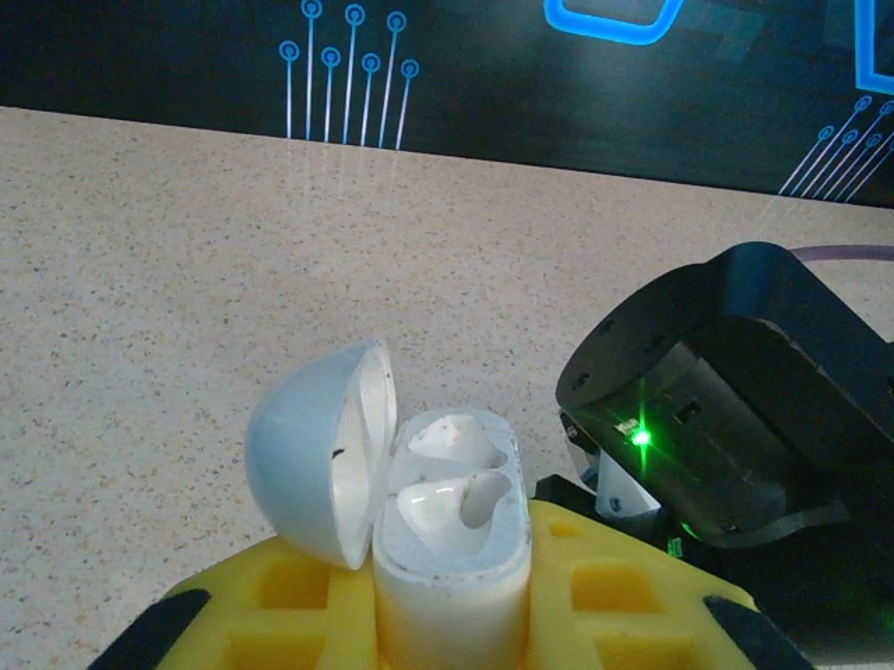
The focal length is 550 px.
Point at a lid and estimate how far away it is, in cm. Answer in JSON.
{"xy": [321, 432], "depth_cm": 6.5}
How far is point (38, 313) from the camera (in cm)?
35.9
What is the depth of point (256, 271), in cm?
42.3
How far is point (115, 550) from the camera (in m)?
0.279
